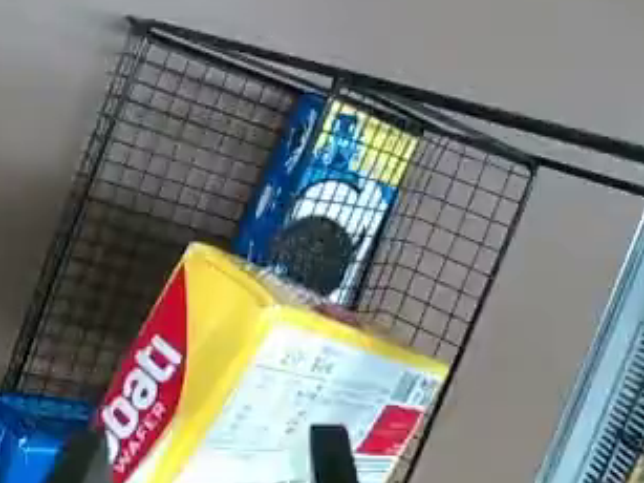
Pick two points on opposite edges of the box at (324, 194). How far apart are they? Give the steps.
Actual size: about 7.6 cm
Edge pixels: (267, 168), (383, 221)
Apparent size = sqrt((383 - 267)^2 + (221 - 168)^2) = 128 px
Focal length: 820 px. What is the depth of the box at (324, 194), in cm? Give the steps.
Distance = focal length * actual size / apparent size = 820 * 7.6 / 128 = 48.7 cm
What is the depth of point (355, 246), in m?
0.47
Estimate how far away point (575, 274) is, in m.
0.62
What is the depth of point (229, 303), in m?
0.23
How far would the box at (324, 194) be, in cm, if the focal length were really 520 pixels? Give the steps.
Distance = focal length * actual size / apparent size = 520 * 7.6 / 128 = 30.9 cm
